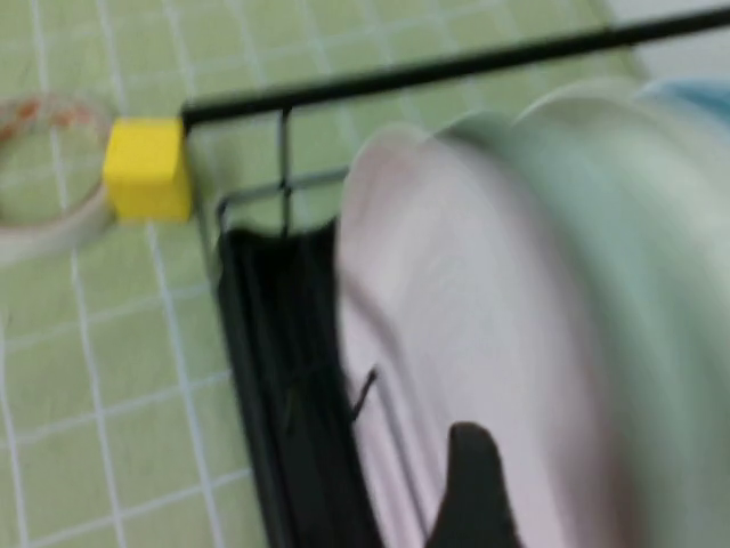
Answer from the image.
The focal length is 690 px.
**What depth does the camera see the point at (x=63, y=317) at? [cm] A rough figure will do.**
Roughly 35 cm.

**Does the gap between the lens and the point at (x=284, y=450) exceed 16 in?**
No.

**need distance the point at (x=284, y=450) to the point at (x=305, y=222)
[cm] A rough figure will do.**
Roughly 14 cm.

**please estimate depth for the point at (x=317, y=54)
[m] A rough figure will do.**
Roughly 0.44 m.

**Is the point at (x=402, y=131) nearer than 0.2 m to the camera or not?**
No.

